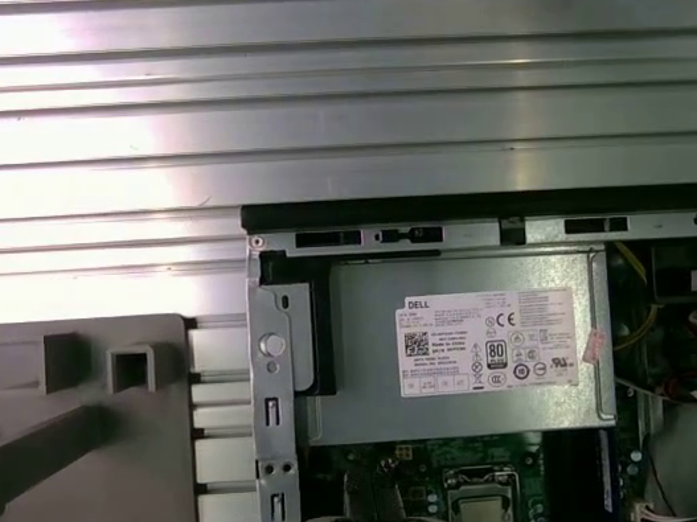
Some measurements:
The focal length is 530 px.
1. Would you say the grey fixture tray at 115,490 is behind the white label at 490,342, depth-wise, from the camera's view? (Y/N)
Y
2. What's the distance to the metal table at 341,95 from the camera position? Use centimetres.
The camera sees the metal table at 341,95 at a depth of 39.0 centimetres.
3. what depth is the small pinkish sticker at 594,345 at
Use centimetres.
The range from the camera to the small pinkish sticker at 594,345 is 22.6 centimetres.
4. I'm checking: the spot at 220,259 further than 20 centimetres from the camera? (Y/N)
Y
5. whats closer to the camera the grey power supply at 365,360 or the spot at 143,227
Weighing the grey power supply at 365,360 against the spot at 143,227 for camera distance, the nearer is the grey power supply at 365,360.
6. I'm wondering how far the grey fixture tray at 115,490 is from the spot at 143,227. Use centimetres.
The grey fixture tray at 115,490 lies at a distance from the spot at 143,227 of about 18.7 centimetres.
